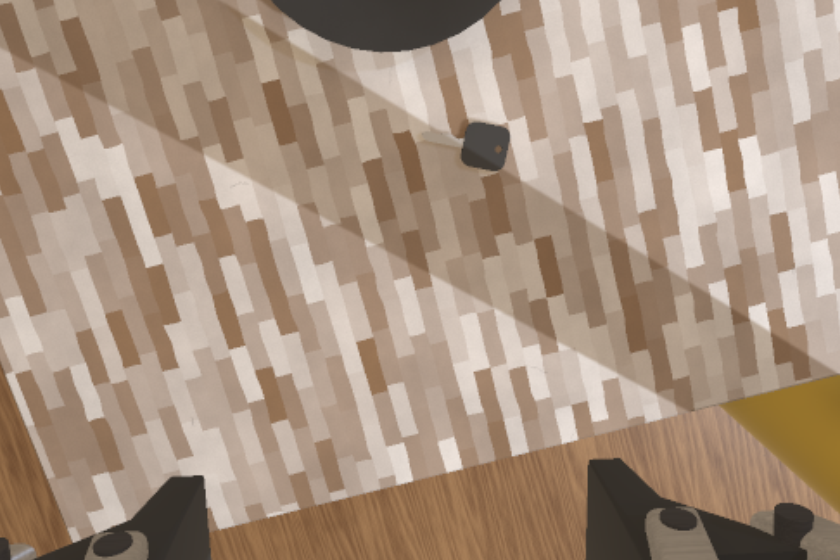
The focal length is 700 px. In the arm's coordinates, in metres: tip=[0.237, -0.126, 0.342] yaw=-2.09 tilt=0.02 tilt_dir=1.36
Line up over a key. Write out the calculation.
Key: at (477, 146)
Going straight down, the gripper lands at: (400, 236)
Gap right in the picture ~ 0.044 m
Gap up in the picture ~ 0.049 m
Picture right, in the arm's axes = (cos(yaw), sin(yaw)) = (cos(-2.09), sin(-2.09)) = (-0.496, -0.868)
Picture up, in the arm's axes = (-sin(yaw), cos(yaw)) = (0.868, -0.496)
Move = gap right * picture right + gap up * picture up = 0.044 * (-0.496, -0.868) + 0.049 * (0.868, -0.496) = (0.021, -0.062) m
Target = tip + move = (0.237, -0.126) + (0.021, -0.062) = (0.258, -0.188) m
Distance to move = sqrt(0.021**2 + (-0.062)**2) = 0.065 m
Already lined up (within 0.02 m)? 0.065 >= 0.02, so no
